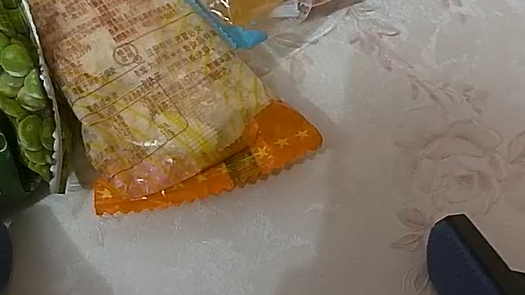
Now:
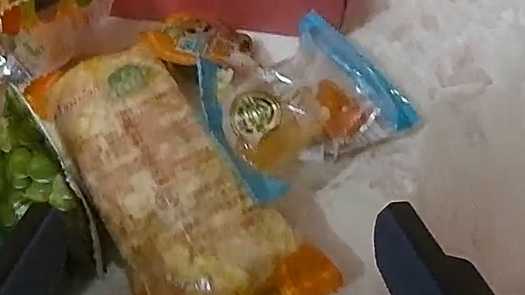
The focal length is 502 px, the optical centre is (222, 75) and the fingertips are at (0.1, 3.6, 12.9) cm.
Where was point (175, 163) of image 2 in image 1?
[135, 20]
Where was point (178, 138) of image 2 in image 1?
out of view
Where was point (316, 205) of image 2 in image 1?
[292, 63]
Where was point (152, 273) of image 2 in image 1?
[109, 134]
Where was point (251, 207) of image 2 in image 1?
[217, 60]
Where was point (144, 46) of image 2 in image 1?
out of view
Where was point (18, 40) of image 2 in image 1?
out of view
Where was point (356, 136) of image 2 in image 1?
out of view
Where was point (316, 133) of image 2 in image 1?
out of view
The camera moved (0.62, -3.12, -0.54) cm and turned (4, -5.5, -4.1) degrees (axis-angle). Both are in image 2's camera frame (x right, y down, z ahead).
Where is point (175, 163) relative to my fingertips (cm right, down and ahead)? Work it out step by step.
Same point in image 1: (135, 20)
Lens distortion: small
Corrected for the turn = (135, 20) rotated by (-4, 5.5, 4.1) degrees = (187, 51)
Parallax in y = 51 - 163 = -112 px
Pixels from centre = 51 - 75 = -24 px
Depth = (focal length · move down - pixels from centre · move ahead) / parallax = (502 · (-3.12) - (-24) · (-0.54)) / (-112) = (-1566.24 - 12.96) / (-112) = -1579.2 / (-112) = 14.1 cm
Right of the camera = (x - centre x) · depth / focal length = (175 - 222) · 14.1 / 502 = -1.3 cm
Down from the camera = (y - centre y) · depth / focal length = (163 - 75) · 14.1 / 502 = 2.5 cm
From the fingertips = (right, down, depth) - fingertips = (-1.3, 2.5, 14.1) - (0.1, 3.6, 12.9) = (-1.4, -1.1, 1.2) cm
Would the fingertips close on that exact spot? maybe
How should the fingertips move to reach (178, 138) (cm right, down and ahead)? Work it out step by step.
Same point in image 1: out of view, so can't triangulate
Depth by eye ≈ 13.9 cm
Right of the camera = (x - centre x) · depth / focal length = (178 - 222) · 13.9 / 502 = -1.2 cm
Down from the camera = (y - centre y) · depth / focal length = (138 - 75) · 13.9 / 502 = 1.7 cm
From the fingertips = (right, down, depth) - fingertips = (-1.2, 1.7, 13.9) - (0.1, 3.6, 12.9) = (-1.3, -1.9, 1.0) cm
Would the fingertips close on that exact spot? maybe
